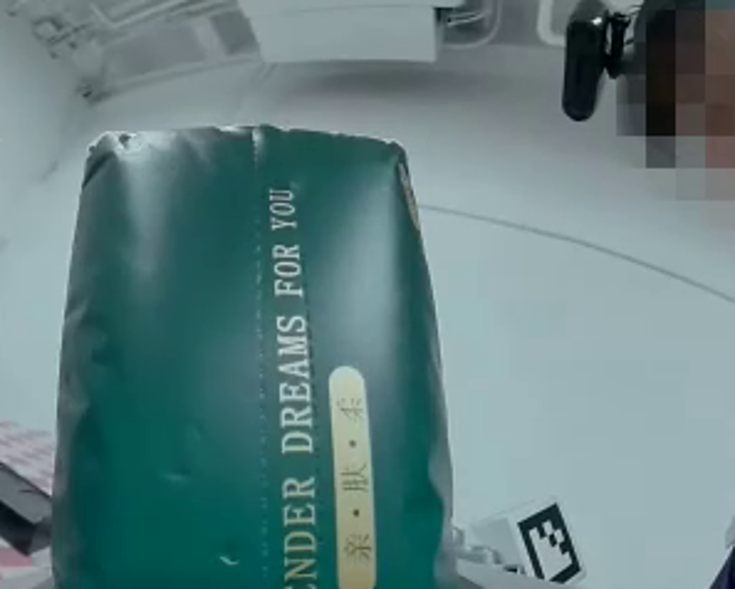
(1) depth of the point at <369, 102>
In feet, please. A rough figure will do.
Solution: 6 feet
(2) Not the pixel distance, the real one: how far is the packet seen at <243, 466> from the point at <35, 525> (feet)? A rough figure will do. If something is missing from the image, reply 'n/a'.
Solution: 2 feet
